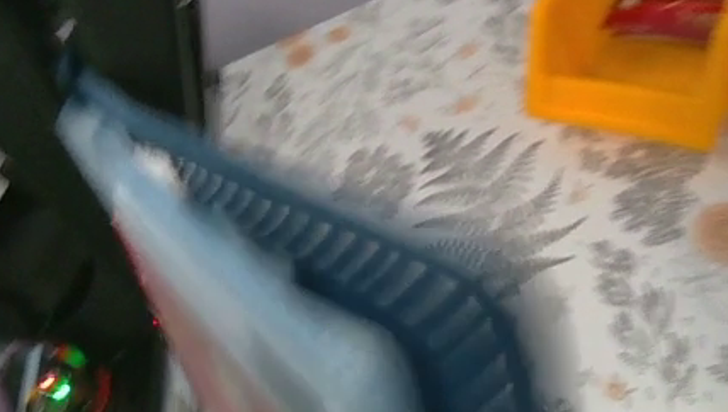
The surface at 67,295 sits 0.467 m from the camera.
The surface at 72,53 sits 0.115 m from the camera.
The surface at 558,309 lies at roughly 0.403 m from the camera.
